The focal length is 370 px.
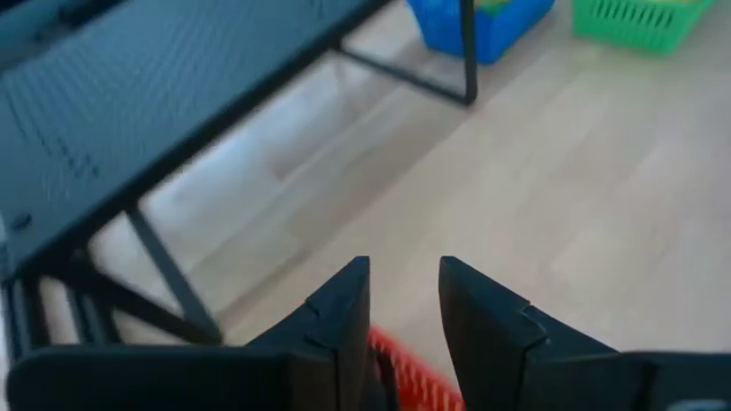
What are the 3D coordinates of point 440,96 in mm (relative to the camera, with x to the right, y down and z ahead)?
(74, -116, 382)

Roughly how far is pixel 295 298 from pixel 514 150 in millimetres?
223

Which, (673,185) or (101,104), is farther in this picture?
(673,185)

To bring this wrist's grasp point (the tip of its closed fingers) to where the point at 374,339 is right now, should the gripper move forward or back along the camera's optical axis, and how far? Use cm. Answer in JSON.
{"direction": "forward", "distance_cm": 9.4}

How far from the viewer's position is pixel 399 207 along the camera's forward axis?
0.317 metres

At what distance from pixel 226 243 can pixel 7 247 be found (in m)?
0.176

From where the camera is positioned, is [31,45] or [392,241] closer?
[392,241]

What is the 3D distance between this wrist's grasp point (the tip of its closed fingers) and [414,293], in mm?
168

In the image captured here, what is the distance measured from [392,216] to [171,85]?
18.5cm

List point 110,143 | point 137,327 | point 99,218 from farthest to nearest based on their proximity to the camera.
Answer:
point 137,327
point 110,143
point 99,218

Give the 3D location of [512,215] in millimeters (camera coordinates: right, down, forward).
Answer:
(111, 5, 286)

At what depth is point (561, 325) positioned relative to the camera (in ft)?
0.218

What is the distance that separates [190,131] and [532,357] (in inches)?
7.18

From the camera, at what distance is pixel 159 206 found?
393mm

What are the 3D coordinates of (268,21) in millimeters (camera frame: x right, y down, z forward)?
(-63, -119, 232)

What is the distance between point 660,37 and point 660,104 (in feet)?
0.216

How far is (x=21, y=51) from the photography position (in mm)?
2277

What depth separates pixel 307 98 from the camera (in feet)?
1.435

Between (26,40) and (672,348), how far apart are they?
3233mm

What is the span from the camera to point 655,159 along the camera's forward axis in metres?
0.283

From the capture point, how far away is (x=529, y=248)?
0.879ft

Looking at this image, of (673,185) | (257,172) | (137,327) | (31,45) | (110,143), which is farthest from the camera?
(31,45)

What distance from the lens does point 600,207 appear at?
0.272 metres

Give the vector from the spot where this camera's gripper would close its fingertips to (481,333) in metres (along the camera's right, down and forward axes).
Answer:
(0.013, 0.006, -0.035)

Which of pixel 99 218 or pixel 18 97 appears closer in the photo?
pixel 99 218

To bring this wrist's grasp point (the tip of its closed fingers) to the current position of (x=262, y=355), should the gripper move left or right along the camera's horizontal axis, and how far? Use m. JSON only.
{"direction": "left", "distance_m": 0.020}

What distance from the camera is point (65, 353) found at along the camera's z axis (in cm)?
3.5
